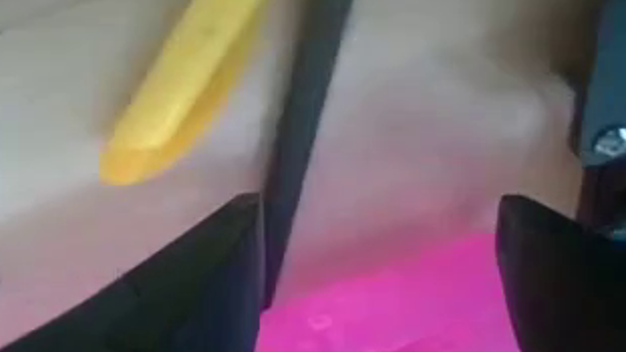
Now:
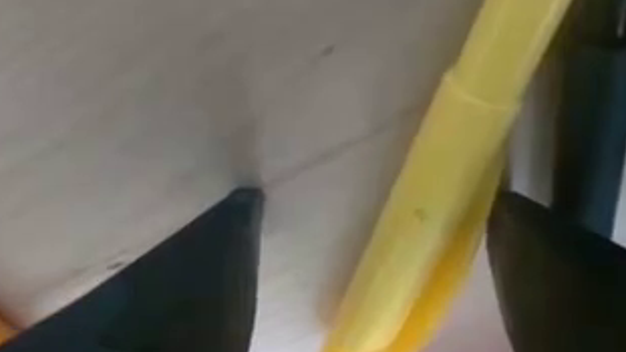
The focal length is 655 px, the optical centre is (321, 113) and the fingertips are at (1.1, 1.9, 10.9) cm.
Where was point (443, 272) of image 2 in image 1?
[209, 87]
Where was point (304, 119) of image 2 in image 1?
out of view
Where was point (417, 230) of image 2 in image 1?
[201, 45]
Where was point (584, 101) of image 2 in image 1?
out of view
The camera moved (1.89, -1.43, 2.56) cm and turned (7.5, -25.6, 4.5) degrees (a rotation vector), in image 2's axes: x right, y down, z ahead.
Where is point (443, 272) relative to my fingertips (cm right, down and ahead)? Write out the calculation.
Same point in image 1: (209, 87)
Lens distortion: small
Corrected for the turn = (209, 87) rotated by (-7.5, 25.6, -4.5) degrees = (510, 172)
Shift in y = 172 - 272 = -100 px
Pixels from centre = 172 - 113 = 59 px
Depth = (focal length * move down - pixels from centre * move ahead) / shift = (655 * (-1.43) - 59 * 2.56) / (-100) = (-936.65 - 151.04) / (-100) = -1087.69 / (-100) = 10.9 cm
Right of the camera = (x - centre x) * depth / focal length = (443 - 321) * 10.9 / 655 = 2.0 cm
Down from the camera = (y - centre y) * depth / focal length = (272 - 113) * 10.9 / 655 = 2.6 cm
From the fingertips = (right, down, depth) - fingertips = (2.0, 2.6, 10.9) - (1.1, 1.9, 10.9) = (0.9, 0.7, 0.0) cm
Would the fingertips close on that exact spot? yes
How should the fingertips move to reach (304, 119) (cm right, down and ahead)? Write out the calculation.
Same point in image 1: out of view, so can't triangulate
Depth by eye ~ 10.0 cm
Right of the camera = (x - centre x) * depth / focal length = (304 - 321) * 10.0 / 655 = -0.3 cm
Down from the camera = (y - centre y) * depth / focal length = (119 - 113) * 10.0 / 655 = 0.1 cm
From the fingertips = (right, down, depth) - fingertips = (-0.3, 0.1, 10.0) - (1.1, 1.9, 10.9) = (-1.4, -1.8, -0.9) cm
Would the fingertips close on that exact spot? no
